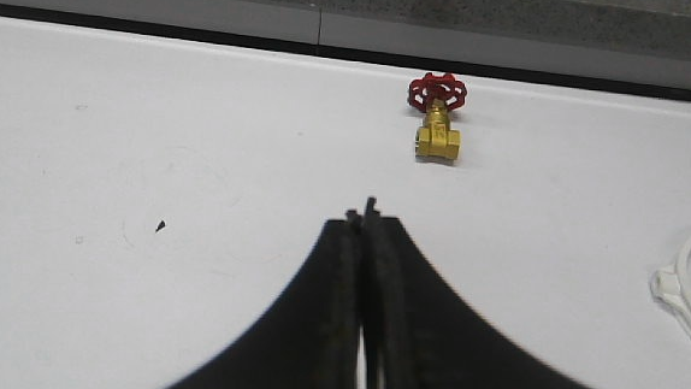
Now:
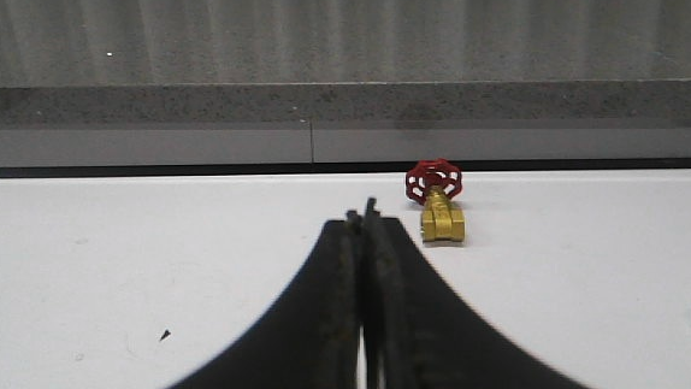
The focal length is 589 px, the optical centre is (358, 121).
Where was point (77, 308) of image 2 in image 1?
[78, 185]
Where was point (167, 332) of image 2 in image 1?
[163, 224]
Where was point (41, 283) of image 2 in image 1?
[43, 151]
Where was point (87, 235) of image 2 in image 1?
[87, 100]
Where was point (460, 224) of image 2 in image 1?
[455, 147]
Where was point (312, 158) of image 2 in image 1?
[318, 40]
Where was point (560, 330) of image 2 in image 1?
[527, 271]
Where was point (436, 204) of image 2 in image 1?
[435, 121]
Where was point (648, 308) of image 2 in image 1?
[613, 260]
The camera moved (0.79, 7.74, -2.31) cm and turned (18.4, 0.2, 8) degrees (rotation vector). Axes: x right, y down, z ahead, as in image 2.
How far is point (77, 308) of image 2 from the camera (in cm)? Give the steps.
In image 1: (78, 185)
Lens distortion: small
Corrected for the turn = (78, 185) rotated by (-18.4, -0.2, -8) degrees = (73, 435)
Disparity in y = 435 - 308 = 127 px
Pixels from centre = 435 - 121 = 314 px
Depth = (focal length * move down - pixels from centre * move ahead) / disparity = (589 * 7.74 - 314 * (-2.31)) / 127 = (4558.86 - (-725.34)) / 127 = 5284.2 / 127 = 41.6 cm
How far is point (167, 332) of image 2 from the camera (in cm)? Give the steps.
In image 1: (163, 224)
Lens distortion: small
Corrected for the turn = (163, 224) rotated by (-18.4, -0.2, -8) degrees = (168, 470)
Disparity in y = 470 - 332 = 138 px
Pixels from centre = 470 - 121 = 349 px
Depth = (focal length * move down - pixels from centre * move ahead) / disparity = (589 * 7.74 - 349 * (-2.31)) / 138 = (4558.86 - (-806.19)) / 138 = 5365.05 / 138 = 38.9 cm
